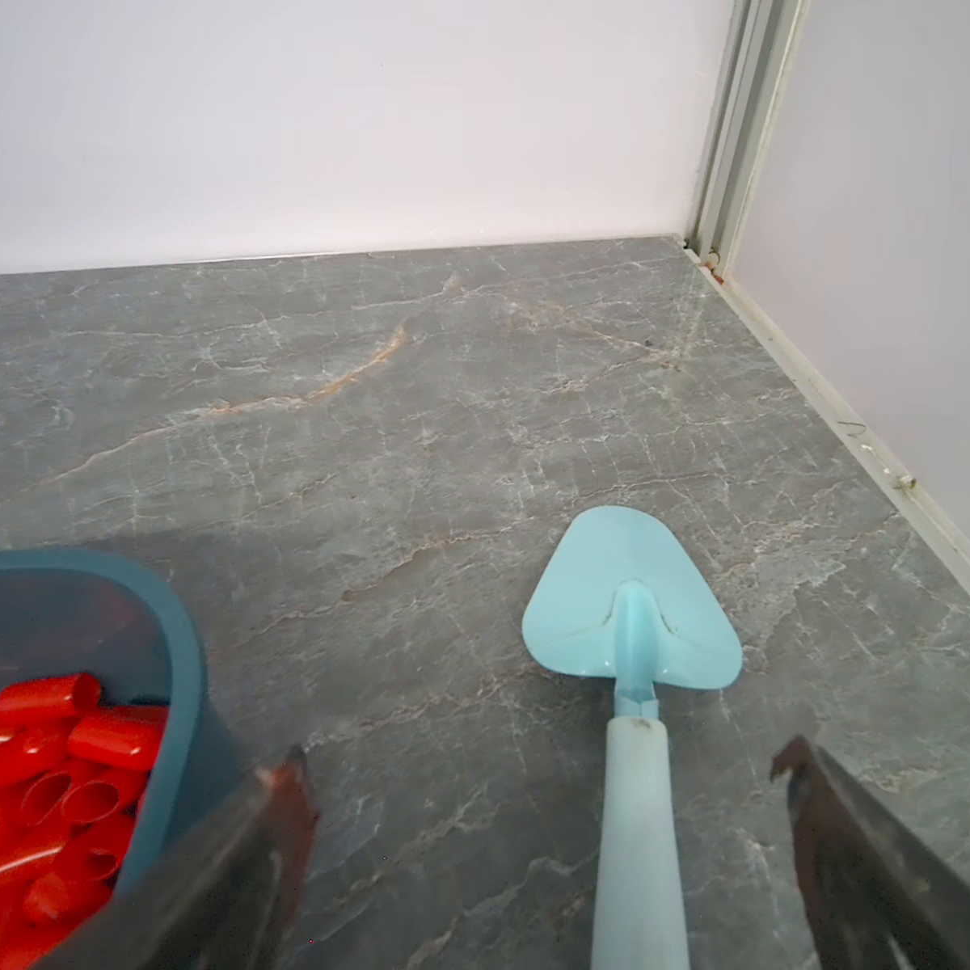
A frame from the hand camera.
In the photo, does the pale blue trowel appear to the left of the hand? (Y/N) N
How far must the end effector move forward until its tips are level with the pale blue trowel, in mm? approx. 77 mm
